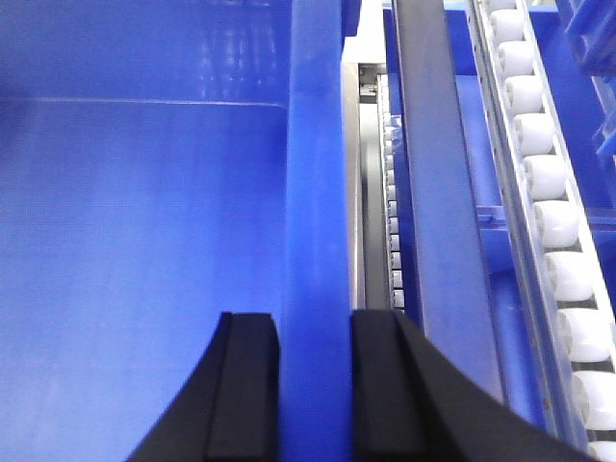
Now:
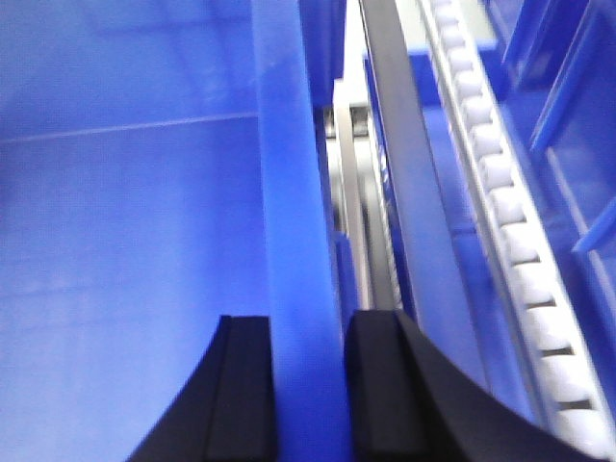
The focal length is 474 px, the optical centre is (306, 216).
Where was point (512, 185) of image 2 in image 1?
[568, 200]
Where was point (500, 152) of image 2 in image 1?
[556, 153]
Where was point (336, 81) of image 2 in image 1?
[348, 38]
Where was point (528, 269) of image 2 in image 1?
[583, 322]
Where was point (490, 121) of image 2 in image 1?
[545, 110]
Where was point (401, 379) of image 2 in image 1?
on the gripper
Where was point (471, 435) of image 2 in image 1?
on the gripper
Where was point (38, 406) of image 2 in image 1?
out of view
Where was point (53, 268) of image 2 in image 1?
out of view
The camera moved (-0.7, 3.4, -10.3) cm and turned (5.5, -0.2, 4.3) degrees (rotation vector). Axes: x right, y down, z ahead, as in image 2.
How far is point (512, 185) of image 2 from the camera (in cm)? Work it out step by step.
Match in image 1: (568, 200)
Lens distortion: small
Without the rotation = (568, 200) rotated by (-5.5, 0.2, -4.3) degrees = (570, 226)
Shift in x = 570 − 512 = 58 px
Pixels from centre = 570 − 306 = 264 px
Depth = (focal length × move right − pixels from centre × move ahead) ÷ shift = (474 × (-0.7) − 264 × (-10.3)) ÷ 58 = (-331.8 − (-2719.2)) ÷ 58 = 2387.4 ÷ 58 = 41.2 cm
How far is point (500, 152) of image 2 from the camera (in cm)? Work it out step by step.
Match in image 1: (556, 153)
Lens distortion: small
Without the rotation = (556, 153) rotated by (-5.5, 0.2, -4.3) degrees = (552, 180)
Shift in x = 552 − 500 = 52 px
Pixels from centre = 552 − 306 = 246 px
Depth = (focal length × move right − pixels from centre × move ahead) ÷ shift = (474 × (-0.7) − 246 × (-10.3)) ÷ 52 = (-331.8 − (-2533.8)) ÷ 52 = 2202 ÷ 52 = 42.3 cm
